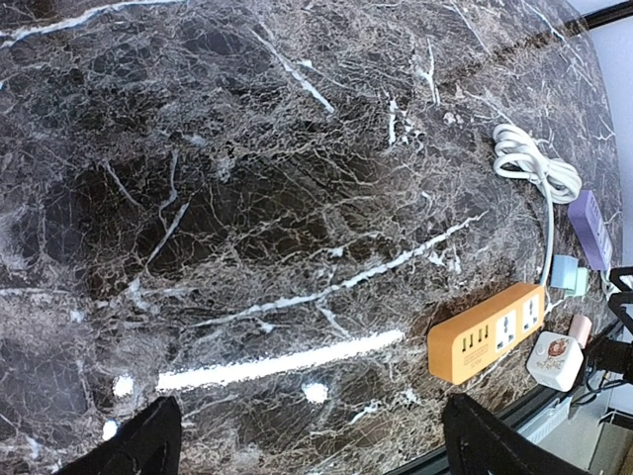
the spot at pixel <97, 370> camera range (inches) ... 6.9
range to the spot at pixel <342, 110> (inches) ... 9.4
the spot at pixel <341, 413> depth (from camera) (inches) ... 9.6
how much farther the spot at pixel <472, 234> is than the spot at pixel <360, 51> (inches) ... 2.0
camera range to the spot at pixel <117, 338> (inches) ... 7.1
